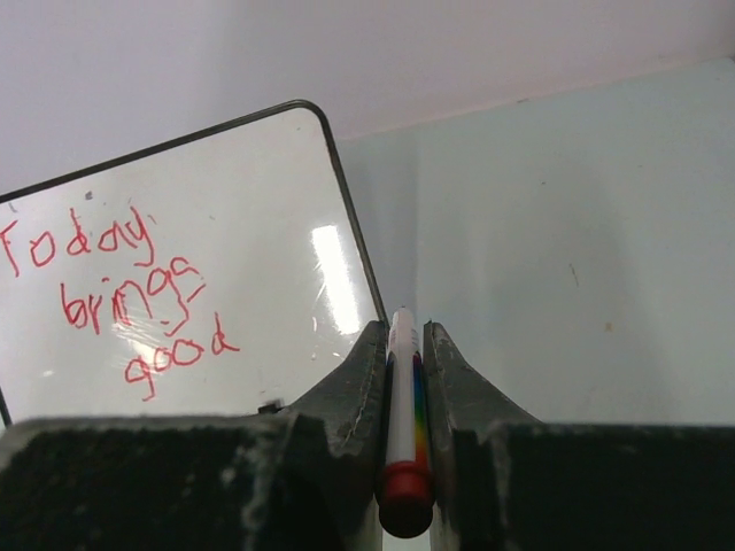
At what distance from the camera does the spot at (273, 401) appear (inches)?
The depth is 14.2 inches.
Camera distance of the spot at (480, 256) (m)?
I'd say 0.439 meters.
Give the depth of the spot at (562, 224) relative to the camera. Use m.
Looks like 0.435 meters.
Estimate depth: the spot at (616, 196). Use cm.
About 43.8 centimeters from the camera.
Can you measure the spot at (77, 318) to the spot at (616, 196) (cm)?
Best guess: 45.7 centimeters.
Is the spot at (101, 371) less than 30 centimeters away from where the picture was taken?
no
